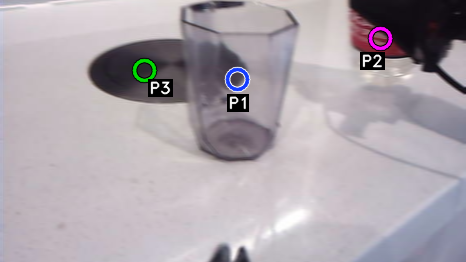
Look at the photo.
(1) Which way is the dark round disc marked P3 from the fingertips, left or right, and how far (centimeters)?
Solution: left: 12.8
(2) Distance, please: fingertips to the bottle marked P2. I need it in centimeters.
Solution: 29.5
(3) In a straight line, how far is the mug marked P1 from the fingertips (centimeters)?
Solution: 16.6
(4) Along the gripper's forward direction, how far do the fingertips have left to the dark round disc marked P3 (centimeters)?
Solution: 30.8
